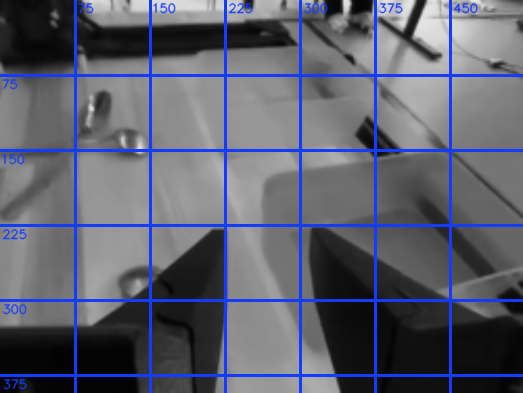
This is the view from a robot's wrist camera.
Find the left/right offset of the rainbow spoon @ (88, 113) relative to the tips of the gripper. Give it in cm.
left by 16.8 cm
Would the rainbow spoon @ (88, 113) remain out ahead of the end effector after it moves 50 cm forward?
no
